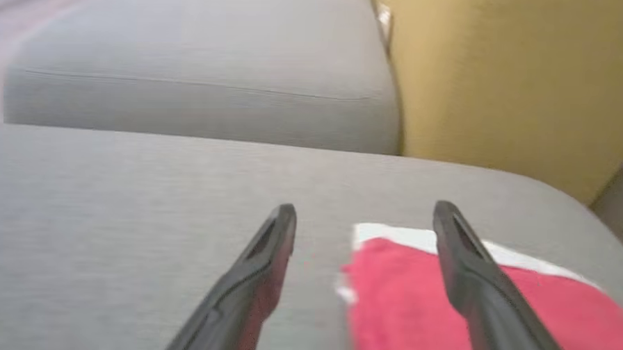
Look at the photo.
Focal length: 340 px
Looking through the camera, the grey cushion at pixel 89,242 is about 21 centimeters away.
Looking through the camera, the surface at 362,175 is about 29 centimeters away.
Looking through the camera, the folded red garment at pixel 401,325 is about 13 centimeters away.
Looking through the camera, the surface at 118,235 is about 22 centimeters away.
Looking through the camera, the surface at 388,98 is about 51 centimeters away.
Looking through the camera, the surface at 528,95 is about 37 centimeters away.
